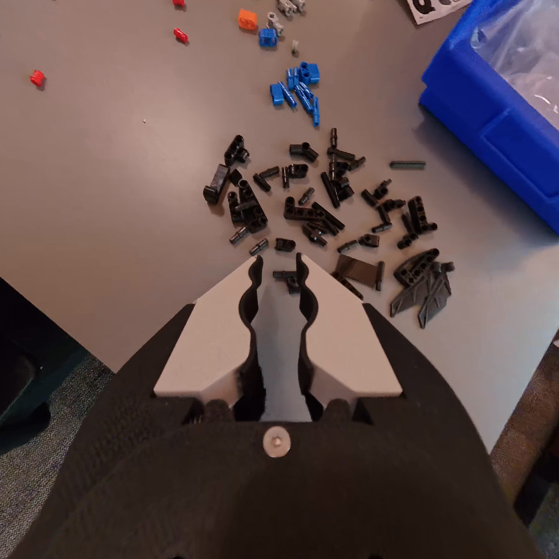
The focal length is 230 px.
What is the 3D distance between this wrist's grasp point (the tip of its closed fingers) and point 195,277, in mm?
66

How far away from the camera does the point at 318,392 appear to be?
73 mm

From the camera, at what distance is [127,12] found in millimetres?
190

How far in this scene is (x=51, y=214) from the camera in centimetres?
16.4

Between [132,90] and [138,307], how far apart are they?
0.555 feet

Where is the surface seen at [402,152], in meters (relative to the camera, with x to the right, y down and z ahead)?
(0.108, -0.111, 0.205)

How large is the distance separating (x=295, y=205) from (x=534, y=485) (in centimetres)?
152.9

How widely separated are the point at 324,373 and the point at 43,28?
1.029 feet

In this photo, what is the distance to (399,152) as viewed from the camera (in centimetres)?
20.5

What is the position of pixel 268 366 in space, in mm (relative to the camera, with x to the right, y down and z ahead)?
(-8, 63, 169)

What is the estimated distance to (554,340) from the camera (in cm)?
102.4

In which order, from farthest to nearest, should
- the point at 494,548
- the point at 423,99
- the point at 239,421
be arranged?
the point at 423,99, the point at 239,421, the point at 494,548

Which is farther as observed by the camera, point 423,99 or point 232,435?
point 423,99

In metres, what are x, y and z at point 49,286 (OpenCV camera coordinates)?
(-0.155, 0.005, 0.158)

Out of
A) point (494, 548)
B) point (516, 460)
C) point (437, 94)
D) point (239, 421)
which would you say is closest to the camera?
point (494, 548)

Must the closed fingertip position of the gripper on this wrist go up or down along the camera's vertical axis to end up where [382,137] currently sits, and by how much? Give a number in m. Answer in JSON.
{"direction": "up", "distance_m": 0.109}

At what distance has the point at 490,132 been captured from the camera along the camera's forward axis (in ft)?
0.582

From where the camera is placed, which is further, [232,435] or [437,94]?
[437,94]

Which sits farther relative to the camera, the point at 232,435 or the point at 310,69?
the point at 310,69

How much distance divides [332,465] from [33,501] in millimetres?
1273

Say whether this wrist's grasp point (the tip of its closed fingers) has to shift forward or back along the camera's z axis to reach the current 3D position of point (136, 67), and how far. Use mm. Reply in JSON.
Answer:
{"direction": "forward", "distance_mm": 33}

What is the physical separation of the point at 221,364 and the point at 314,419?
0.130 m

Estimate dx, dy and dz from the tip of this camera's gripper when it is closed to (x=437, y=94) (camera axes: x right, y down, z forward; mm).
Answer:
(124, -130, 32)

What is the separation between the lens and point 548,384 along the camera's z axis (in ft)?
3.300

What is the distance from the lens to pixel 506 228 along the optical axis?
0.207m

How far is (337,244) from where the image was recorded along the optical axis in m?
0.188

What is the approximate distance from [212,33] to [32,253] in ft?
0.731
